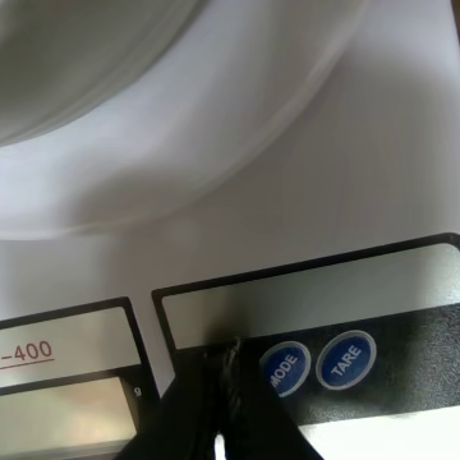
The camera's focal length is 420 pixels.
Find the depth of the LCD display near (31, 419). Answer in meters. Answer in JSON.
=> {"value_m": 0.105}
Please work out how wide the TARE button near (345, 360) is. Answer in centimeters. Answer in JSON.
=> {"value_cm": 1.5}
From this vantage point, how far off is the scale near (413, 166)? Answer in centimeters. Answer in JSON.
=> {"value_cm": 8.2}
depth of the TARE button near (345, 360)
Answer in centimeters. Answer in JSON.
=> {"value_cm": 9.1}
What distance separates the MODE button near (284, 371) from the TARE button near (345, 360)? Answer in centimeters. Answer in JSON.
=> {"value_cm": 1.4}
